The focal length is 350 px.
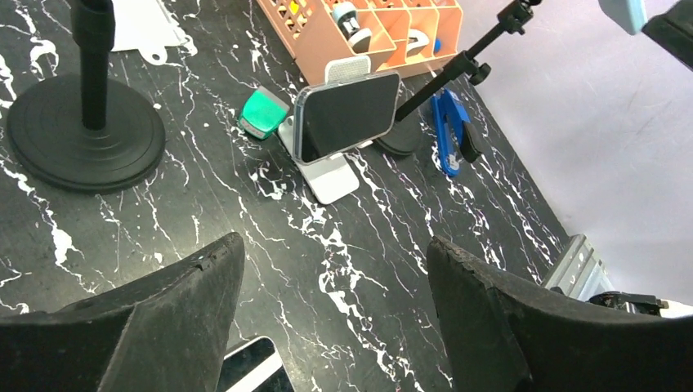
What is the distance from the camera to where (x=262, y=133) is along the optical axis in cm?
38.9

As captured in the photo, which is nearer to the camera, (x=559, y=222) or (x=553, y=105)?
(x=553, y=105)

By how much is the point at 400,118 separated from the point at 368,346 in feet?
1.014

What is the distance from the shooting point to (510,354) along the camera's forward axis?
0.077m

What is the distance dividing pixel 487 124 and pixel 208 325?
0.696m

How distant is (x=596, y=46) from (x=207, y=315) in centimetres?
72.9

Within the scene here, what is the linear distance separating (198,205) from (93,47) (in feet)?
0.515

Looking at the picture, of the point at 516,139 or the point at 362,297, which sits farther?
the point at 516,139

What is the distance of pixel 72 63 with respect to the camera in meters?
0.323

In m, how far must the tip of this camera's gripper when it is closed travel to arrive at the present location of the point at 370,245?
0.282

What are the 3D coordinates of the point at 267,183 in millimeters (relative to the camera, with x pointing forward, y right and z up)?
(384, -79, 18)

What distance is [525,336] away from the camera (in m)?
0.070

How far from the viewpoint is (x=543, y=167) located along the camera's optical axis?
706mm

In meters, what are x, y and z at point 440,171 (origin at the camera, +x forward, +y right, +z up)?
(0.553, 0.156, 0.043)

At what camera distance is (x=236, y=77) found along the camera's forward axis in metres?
0.414

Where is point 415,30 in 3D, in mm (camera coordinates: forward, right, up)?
(573, 123, 275)

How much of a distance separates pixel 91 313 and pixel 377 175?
0.424 m

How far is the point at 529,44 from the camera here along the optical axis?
2.131ft

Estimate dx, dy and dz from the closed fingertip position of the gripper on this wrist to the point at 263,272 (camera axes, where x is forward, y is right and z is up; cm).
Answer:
(19.5, -7.2, -5.3)

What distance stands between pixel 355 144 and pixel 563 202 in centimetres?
54.6

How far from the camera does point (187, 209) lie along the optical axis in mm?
329

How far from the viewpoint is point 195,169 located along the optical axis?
1.139 feet

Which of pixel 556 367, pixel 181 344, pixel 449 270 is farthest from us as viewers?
pixel 449 270

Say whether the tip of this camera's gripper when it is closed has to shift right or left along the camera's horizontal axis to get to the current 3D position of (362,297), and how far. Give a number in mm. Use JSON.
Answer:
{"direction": "right", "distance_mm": 27}

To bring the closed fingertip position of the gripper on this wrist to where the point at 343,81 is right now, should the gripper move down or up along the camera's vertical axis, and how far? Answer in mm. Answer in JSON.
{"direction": "up", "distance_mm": 128}

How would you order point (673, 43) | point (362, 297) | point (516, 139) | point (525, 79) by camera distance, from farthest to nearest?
point (516, 139)
point (525, 79)
point (362, 297)
point (673, 43)
